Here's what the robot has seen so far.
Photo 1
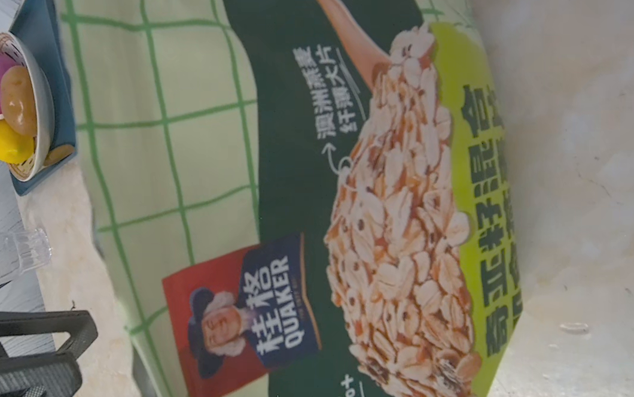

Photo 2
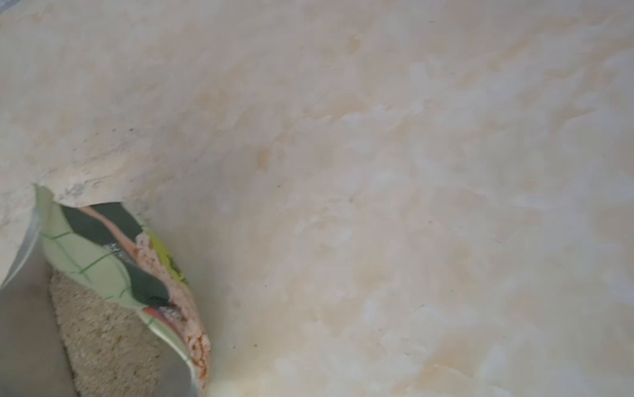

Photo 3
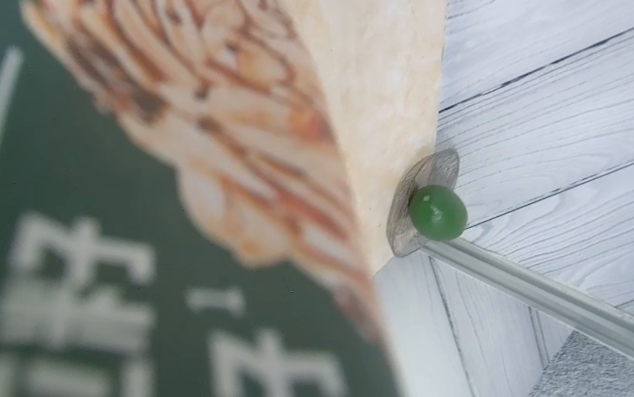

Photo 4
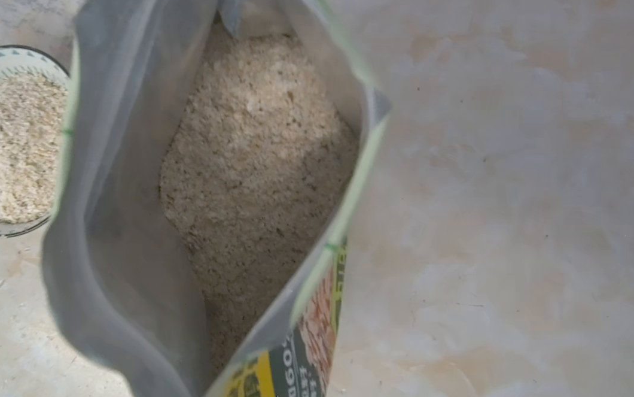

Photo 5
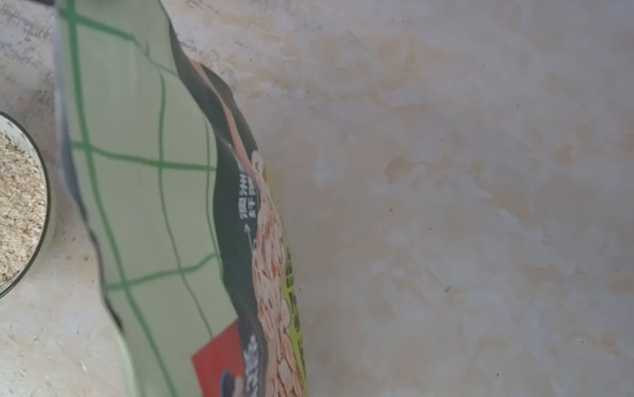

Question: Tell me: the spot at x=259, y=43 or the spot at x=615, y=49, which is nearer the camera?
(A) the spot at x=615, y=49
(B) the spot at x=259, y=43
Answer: B

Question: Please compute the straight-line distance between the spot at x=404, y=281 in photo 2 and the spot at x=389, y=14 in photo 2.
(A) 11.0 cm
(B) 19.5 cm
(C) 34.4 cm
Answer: B

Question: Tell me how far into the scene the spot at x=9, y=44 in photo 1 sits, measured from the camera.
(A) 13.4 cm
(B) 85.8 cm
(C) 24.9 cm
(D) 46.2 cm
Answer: D

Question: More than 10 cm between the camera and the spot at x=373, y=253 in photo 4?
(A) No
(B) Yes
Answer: B

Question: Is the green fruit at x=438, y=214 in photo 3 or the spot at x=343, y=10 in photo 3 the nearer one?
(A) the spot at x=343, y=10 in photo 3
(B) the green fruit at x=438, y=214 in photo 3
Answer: A

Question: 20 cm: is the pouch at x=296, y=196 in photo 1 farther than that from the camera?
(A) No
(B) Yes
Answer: A

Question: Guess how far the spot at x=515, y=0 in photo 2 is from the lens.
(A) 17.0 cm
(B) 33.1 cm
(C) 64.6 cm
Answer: B

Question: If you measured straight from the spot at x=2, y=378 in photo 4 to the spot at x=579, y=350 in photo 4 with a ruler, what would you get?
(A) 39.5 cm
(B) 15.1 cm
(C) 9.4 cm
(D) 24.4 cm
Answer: A

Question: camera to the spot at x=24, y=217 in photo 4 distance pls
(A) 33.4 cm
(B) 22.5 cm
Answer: B

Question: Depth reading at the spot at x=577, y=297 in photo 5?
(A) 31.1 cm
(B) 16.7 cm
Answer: A

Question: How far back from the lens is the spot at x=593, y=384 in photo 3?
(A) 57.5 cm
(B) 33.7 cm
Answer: A

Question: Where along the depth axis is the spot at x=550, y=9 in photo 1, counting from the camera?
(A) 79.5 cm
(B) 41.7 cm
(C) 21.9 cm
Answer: C

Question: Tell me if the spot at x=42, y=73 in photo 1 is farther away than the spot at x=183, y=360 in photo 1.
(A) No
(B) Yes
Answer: B

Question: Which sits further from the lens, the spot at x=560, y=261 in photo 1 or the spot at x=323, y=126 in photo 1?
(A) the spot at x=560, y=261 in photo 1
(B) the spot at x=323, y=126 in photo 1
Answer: A

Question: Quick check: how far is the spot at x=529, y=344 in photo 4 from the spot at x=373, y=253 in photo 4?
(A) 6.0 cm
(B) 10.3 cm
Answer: B

